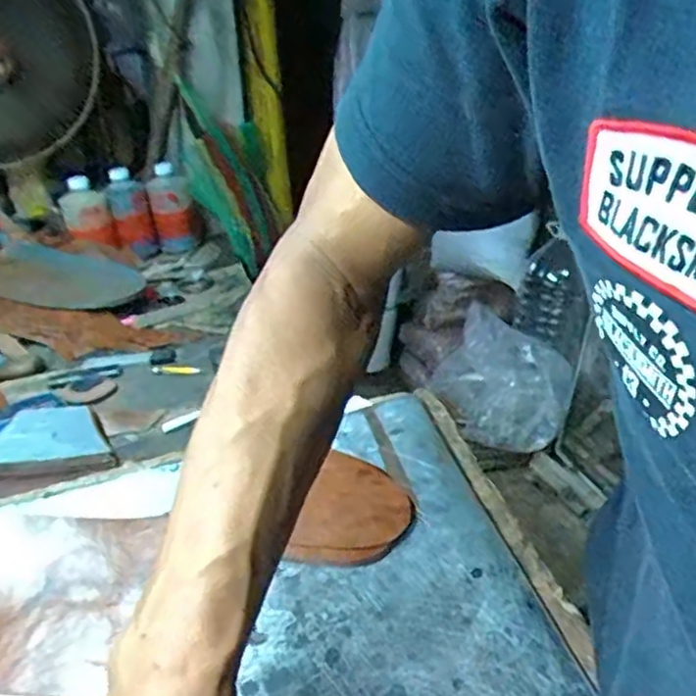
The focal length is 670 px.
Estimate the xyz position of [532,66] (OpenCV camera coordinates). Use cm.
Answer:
(6.3, -9.6, 22.8)

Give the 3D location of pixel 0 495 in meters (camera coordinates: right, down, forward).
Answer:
(-0.300, 0.127, 0.576)

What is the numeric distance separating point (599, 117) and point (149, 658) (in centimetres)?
26.2

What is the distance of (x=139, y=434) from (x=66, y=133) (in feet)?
2.575

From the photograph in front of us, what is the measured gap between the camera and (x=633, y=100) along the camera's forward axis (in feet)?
0.657

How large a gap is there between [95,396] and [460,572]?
1.528ft

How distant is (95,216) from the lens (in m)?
1.065

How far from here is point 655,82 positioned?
194 millimetres

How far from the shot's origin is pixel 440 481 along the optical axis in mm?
520

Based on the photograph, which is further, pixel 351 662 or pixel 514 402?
pixel 514 402

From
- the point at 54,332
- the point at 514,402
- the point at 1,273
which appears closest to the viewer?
the point at 54,332

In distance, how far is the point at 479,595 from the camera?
0.430m

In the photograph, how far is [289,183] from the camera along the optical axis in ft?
4.649

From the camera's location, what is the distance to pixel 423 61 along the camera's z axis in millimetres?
274

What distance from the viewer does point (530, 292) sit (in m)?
1.811

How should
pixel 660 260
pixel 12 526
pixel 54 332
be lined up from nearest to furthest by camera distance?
pixel 660 260
pixel 12 526
pixel 54 332

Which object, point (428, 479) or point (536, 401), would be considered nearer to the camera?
point (428, 479)

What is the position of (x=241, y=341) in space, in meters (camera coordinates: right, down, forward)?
(-0.055, -0.003, 0.345)

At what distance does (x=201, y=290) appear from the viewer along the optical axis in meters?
1.046

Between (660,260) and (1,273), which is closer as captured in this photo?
(660,260)

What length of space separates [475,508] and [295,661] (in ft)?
0.556

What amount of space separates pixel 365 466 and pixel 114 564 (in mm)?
201

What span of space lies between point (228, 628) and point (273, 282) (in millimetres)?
169
